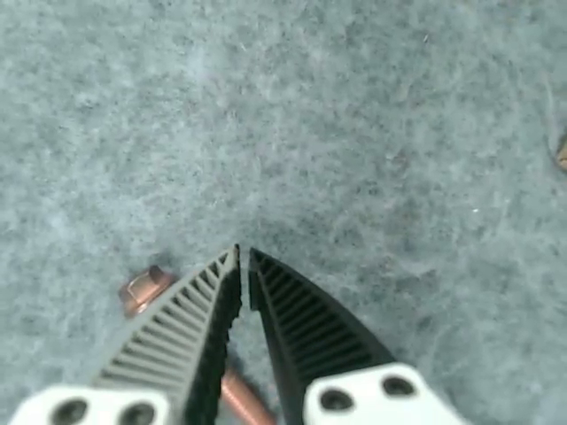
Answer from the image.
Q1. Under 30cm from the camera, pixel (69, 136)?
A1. Yes.

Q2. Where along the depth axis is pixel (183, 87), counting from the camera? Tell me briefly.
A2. Maybe 14.7cm.

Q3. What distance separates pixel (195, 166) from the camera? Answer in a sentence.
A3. Its depth is about 14.8cm.

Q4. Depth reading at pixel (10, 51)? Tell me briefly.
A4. 14.3cm or so.

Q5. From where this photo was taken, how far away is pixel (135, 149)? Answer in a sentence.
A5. Its depth is about 14.7cm.

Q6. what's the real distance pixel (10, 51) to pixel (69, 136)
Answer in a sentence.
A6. It's about 3.7cm.

